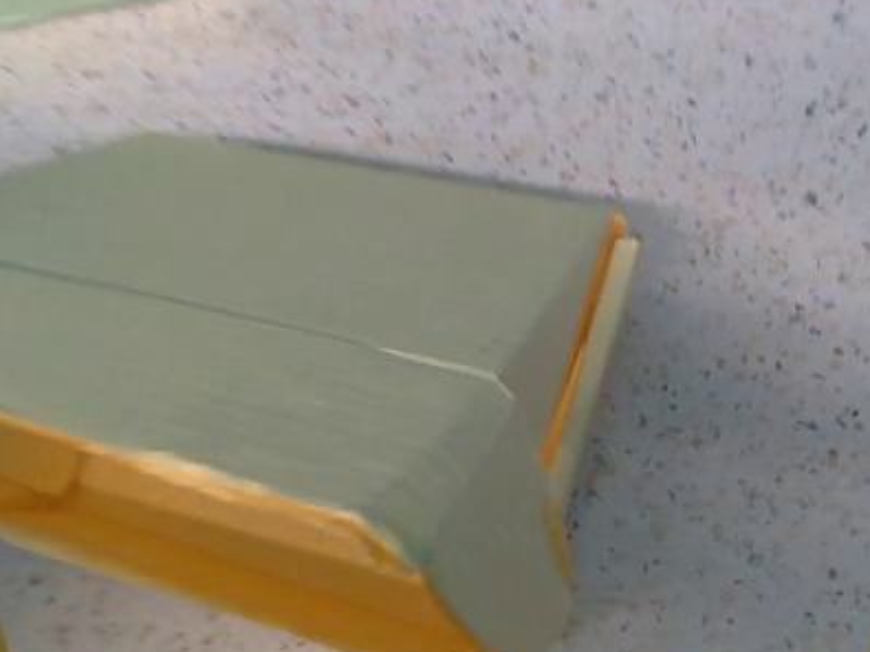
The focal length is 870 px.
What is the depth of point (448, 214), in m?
0.205
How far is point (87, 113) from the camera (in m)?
0.318
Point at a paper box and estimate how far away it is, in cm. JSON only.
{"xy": [285, 386], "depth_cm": 12.1}
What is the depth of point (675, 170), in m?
0.261
